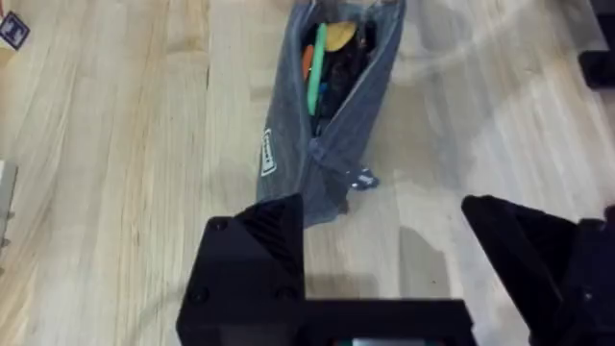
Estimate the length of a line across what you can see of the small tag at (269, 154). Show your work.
Actual size ≈ 3.7 cm
Opposite edges: (269, 129), (269, 173)
Size in the image = 173 - 129 = 44 px
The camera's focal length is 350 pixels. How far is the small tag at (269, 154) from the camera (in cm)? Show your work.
Depth = focal length · actual size / size in the image = 350 · 3.7 / 44 = 29.4 cm
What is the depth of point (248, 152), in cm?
34.2
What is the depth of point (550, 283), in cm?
13.9
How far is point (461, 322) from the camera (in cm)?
10.1
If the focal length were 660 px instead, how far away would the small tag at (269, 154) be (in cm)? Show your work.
Depth = focal length · actual size / size in the image = 660 · 3.7 / 44 = 55.5 cm
